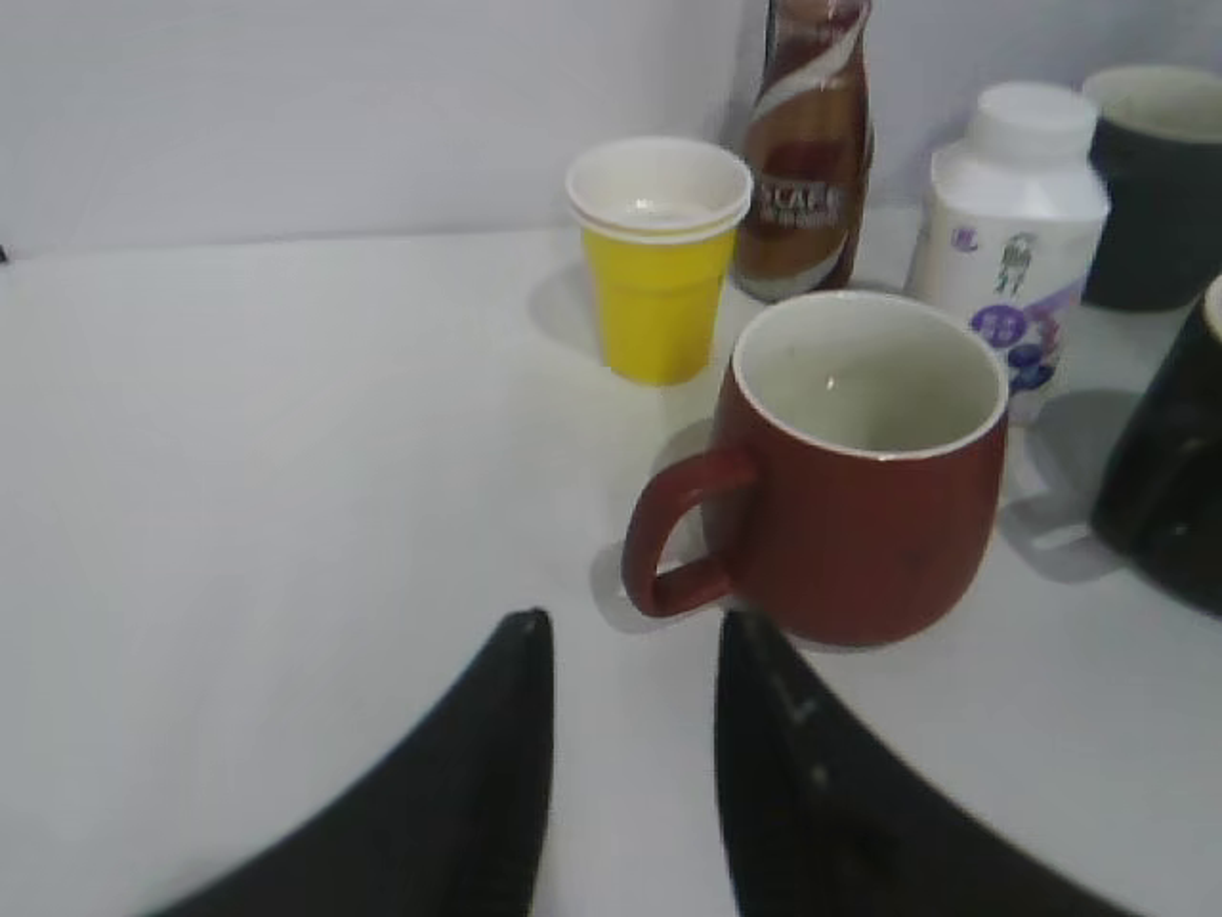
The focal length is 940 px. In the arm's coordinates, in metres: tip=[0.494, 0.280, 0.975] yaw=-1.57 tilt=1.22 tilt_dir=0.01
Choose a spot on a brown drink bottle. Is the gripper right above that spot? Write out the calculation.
Brown drink bottle: pixel (806, 144)
Spot straight below the gripper: below the image
Error right in the image ≈ 0.074 m
Error up in the image ≈ 0.304 m
Image right, in the arm's axes = (cos(yaw), sin(yaw)) = (cos(-1.57), sin(-1.57)) = (0.001, -1.000)
Image up, in the arm's axes = (-sin(yaw), cos(yaw)) = (1.000, 0.001)
Move = error right × image right + error up × image up = 0.074 × (0.001, -1.000) + 0.304 × (1.000, 0.001) = (0.304, -0.074) m
New position = tip + move = (0.494, 0.280) + (0.304, -0.074) = (0.798, 0.206) m
Length of the move = √(0.304² + (-0.074)²) = 0.313 m
Lined up (within 0.02 m)? 0.313 ≥ 0.02, so no
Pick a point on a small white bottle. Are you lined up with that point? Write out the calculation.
Small white bottle: pixel (1007, 230)
Spot straight below the gripper: below the image
Error right in the image ≈ 0.128 m
Error up in the image ≈ 0.219 m
Image right, in the arm's axes = (cos(yaw), sin(yaw)) = (cos(-1.57), sin(-1.57)) = (0.001, -1.000)
Image up, in the arm's axes = (-sin(yaw), cos(yaw)) = (1.000, 0.001)
Move = error right × image right + error up × image up = 0.128 × (0.001, -1.000) + 0.219 × (1.000, 0.001) = (0.219, -0.128) m
New position = tip + move = (0.494, 0.280) + (0.219, -0.128) = (0.713, 0.152) m
Length of the move = √(0.219² + (-0.128)²) = 0.254 m
Lined up (within 0.02 m)? 0.254 ≥ 0.02, so no
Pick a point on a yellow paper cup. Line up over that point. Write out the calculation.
Yellow paper cup: pixel (657, 256)
Spot straight below the gripper: below the image
Error right in the image ≈ 0.011 m
Error up in the image ≈ 0.234 m
Image right, in the arm's axes = (cos(yaw), sin(yaw)) = (cos(-1.57), sin(-1.57)) = (0.001, -1.000)
Image up, in the arm's axes = (-sin(yaw), cos(yaw)) = (1.000, 0.001)
Move = error right × image right + error up × image up = 0.011 × (0.001, -1.000) + 0.234 × (1.000, 0.001) = (0.234, -0.011) m
New position = tip + move = (0.494, 0.280) + (0.234, -0.011) = (0.728, 0.269) m
Length of the move = √(0.234² + (-0.011)²) = 0.234 m
Already lined up (within 0.02 m)? 0.234 ≥ 0.02, so no
